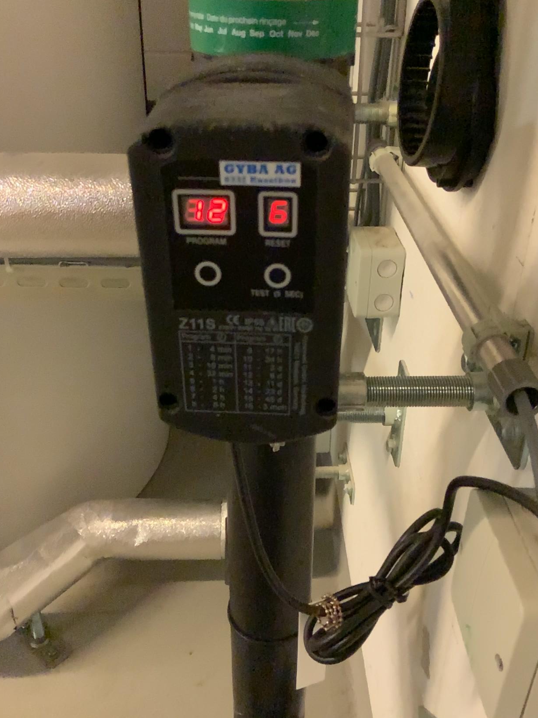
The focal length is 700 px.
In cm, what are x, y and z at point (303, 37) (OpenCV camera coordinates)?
(2, -15, 32)

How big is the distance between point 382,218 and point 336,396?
51 cm

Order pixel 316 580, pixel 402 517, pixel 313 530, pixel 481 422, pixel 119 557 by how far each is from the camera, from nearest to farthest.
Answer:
1. pixel 481 422
2. pixel 402 517
3. pixel 119 557
4. pixel 316 580
5. pixel 313 530

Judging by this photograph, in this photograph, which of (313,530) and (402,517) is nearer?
(402,517)

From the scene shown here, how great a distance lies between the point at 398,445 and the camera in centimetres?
76

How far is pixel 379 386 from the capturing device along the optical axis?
43cm

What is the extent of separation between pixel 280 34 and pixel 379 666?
786 millimetres

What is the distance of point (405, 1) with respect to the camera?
64 cm

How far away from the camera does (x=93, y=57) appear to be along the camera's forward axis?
3.58 feet

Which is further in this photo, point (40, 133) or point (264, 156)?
point (40, 133)

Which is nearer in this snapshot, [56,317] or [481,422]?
[481,422]

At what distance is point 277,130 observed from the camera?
0.73 ft

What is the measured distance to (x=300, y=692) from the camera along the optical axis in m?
0.66

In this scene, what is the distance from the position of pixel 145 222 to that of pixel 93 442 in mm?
1056

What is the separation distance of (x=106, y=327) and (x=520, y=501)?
1043 millimetres

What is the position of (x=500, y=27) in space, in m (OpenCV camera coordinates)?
(0.14, -0.20, 0.42)

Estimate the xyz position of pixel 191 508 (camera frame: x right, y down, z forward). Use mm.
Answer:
(-131, 253, 1204)

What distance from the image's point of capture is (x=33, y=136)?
1.02 meters

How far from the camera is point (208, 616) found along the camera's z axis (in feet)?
4.13

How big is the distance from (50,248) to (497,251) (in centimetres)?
50

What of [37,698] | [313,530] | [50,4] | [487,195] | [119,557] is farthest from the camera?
[313,530]

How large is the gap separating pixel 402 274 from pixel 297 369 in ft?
1.59

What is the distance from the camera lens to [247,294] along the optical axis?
0.24 m
